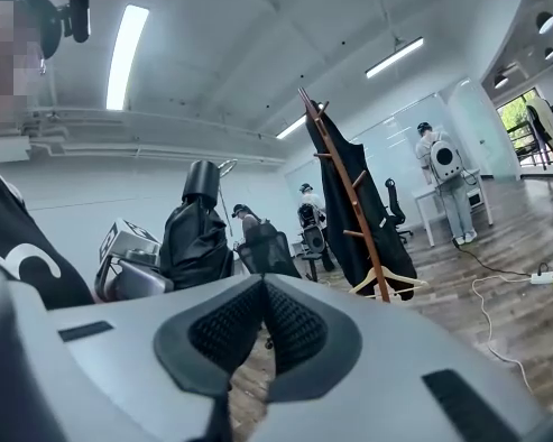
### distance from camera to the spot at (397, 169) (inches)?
125.2 inches

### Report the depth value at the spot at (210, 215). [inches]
6.7 inches

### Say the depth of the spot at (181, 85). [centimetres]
211.3 centimetres

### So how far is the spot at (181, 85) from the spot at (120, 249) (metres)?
3.382 metres

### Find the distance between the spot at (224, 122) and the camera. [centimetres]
342.8 centimetres

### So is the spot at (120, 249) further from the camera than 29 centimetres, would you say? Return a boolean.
False

